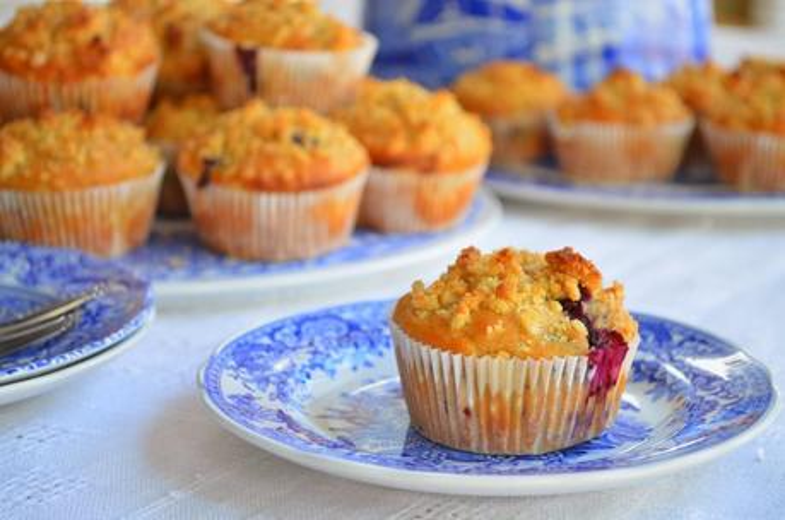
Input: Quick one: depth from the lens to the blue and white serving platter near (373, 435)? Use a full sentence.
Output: The z-distance from the camera to the blue and white serving platter near (373, 435) is 56.1 centimetres.
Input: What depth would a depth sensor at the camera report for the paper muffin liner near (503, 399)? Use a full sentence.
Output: Relative to the camera, the paper muffin liner near (503, 399) sits at a depth of 54.9 centimetres.
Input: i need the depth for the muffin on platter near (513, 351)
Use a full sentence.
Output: The image puts the muffin on platter near (513, 351) at a depth of 54.6 centimetres.
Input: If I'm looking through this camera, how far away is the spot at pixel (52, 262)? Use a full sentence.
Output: Along the camera's viewing axis, the spot at pixel (52, 262) is 66.2 centimetres out.
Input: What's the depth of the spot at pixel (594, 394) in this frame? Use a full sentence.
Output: From the look of it, the spot at pixel (594, 394) is 55.4 centimetres from the camera.
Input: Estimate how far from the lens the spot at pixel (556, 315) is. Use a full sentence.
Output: The spot at pixel (556, 315) sits 55.4 centimetres from the camera.
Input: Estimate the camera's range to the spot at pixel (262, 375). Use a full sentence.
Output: In camera coordinates, the spot at pixel (262, 375) has a depth of 57.9 centimetres.
